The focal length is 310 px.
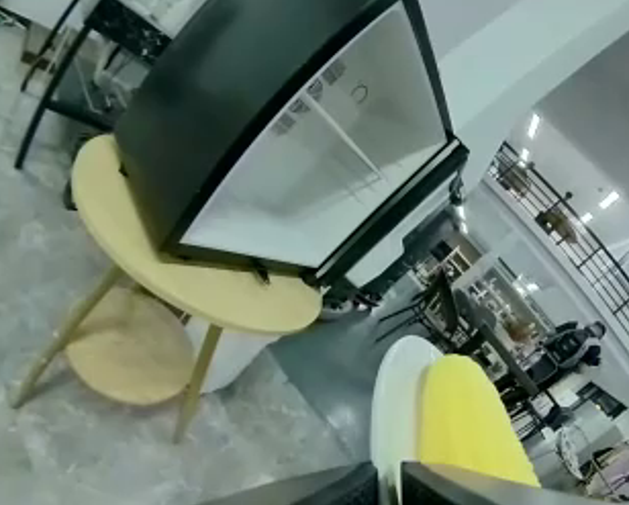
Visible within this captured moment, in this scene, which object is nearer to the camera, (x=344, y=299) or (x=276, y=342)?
(x=276, y=342)

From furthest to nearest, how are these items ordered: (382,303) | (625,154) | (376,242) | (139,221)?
(625,154) → (382,303) → (376,242) → (139,221)

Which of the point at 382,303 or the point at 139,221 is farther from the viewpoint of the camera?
the point at 382,303

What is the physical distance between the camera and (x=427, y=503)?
7.0 cm

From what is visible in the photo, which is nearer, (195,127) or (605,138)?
(195,127)

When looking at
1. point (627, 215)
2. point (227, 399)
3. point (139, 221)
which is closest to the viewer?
point (139, 221)

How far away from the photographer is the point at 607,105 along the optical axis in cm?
360.9

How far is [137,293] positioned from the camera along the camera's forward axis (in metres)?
0.926

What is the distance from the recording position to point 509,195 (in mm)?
5373

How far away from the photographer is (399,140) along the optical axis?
679 millimetres

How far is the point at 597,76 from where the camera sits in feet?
11.532

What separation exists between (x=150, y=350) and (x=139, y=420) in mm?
295

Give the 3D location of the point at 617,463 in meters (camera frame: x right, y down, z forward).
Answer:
(5.446, 3.680, 3.043)

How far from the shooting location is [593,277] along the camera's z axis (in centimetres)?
454.1

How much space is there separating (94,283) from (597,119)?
21.861ft

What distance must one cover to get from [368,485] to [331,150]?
75.5 centimetres

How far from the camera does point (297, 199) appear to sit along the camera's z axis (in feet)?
2.606

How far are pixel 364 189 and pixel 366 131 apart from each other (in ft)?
0.470

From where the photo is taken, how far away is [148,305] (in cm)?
91.7

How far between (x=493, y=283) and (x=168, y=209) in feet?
19.842

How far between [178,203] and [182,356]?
0.605 metres

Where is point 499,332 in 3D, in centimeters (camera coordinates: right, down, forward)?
(136.0, 56.1, 195.6)

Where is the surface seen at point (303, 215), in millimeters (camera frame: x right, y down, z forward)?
(-28, -91, 779)
